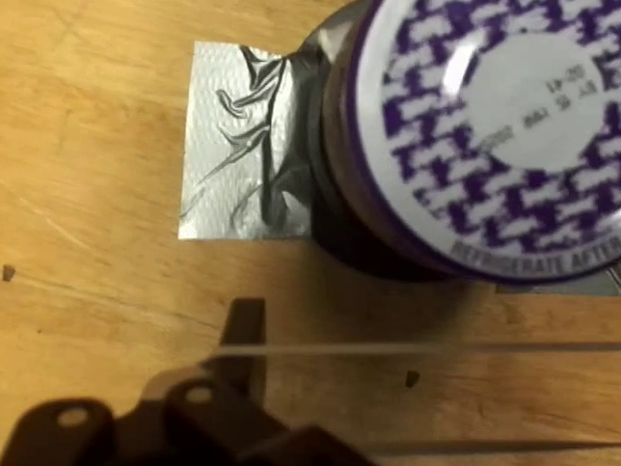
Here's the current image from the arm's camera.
- Tell which is farther away: the elastic at pixel 379,349 or the spot at pixel 606,245. Use a full sentence.
- Of the pair the elastic at pixel 379,349 and the spot at pixel 606,245, the one farther out is the elastic at pixel 379,349.
- If I'm looking through this camera, how far away is the spot at pixel 243,5 (cm)? Use a full sentence.
- From the look of it, the spot at pixel 243,5 is 24.5 cm from the camera.
- Say whether the spot at pixel 89,132 is located less than 58 cm from the camera that shot this.
- yes
- Can you tell me whether the spot at pixel 483,256 or the spot at pixel 470,388 is closer to the camera? Use a full sentence.
- When the spot at pixel 483,256 and the spot at pixel 470,388 are compared by distance to the camera, the closer is the spot at pixel 483,256.
